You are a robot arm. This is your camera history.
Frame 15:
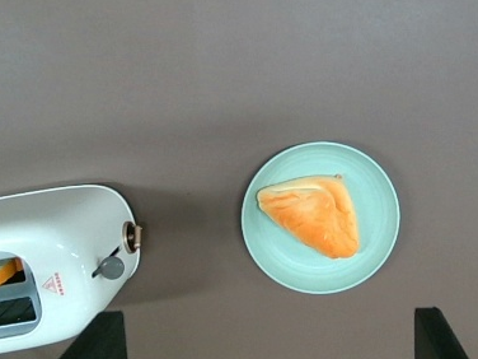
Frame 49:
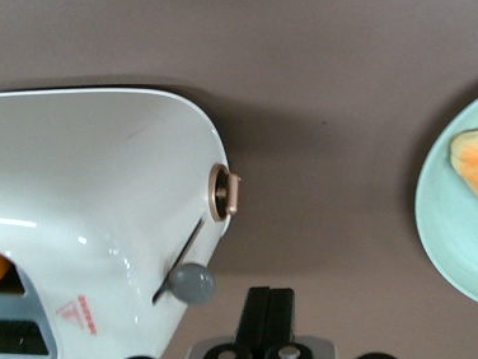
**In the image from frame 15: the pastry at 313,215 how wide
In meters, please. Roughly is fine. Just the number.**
0.10

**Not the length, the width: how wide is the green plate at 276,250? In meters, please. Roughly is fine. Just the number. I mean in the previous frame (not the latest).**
0.20

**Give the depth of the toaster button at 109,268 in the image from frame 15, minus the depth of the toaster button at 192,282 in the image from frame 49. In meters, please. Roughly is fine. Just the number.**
0.25

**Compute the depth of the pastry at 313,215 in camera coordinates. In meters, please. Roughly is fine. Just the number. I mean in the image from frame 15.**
0.59

